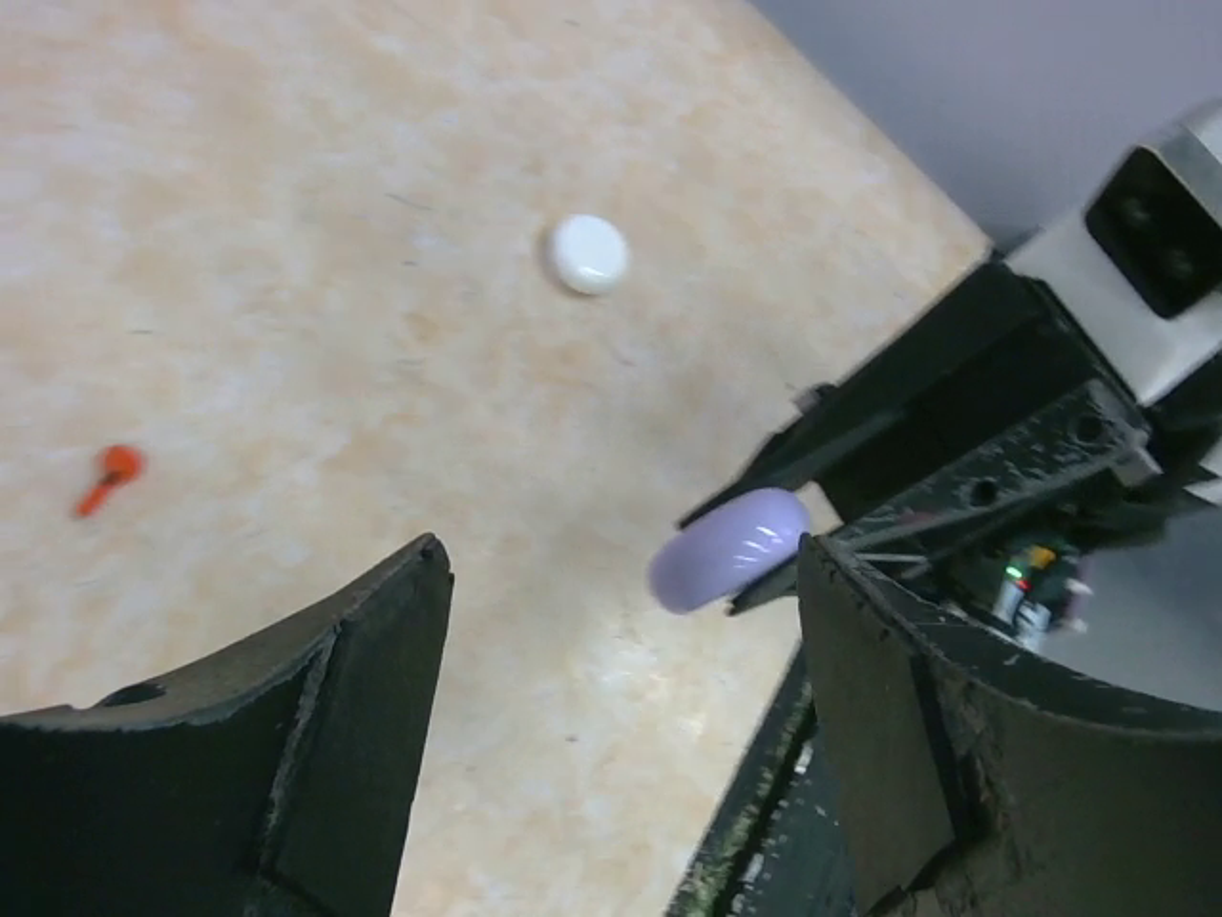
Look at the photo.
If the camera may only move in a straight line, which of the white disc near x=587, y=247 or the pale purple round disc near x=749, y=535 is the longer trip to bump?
the white disc
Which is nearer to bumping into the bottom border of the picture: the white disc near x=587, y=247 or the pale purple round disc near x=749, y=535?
the pale purple round disc
